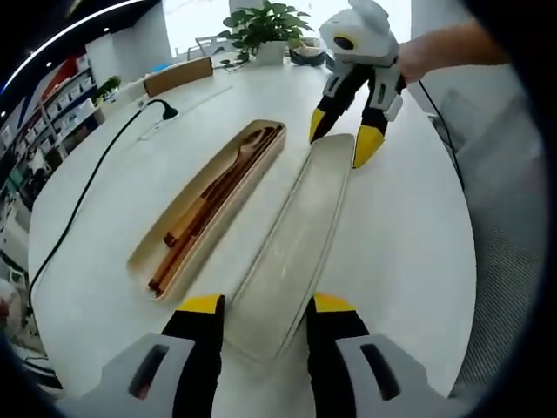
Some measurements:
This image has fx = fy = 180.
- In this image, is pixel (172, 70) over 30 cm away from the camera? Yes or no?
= Yes.
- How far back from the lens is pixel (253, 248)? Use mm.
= 146
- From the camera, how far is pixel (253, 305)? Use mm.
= 111
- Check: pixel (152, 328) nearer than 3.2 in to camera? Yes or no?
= No.
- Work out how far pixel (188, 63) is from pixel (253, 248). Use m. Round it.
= 0.81
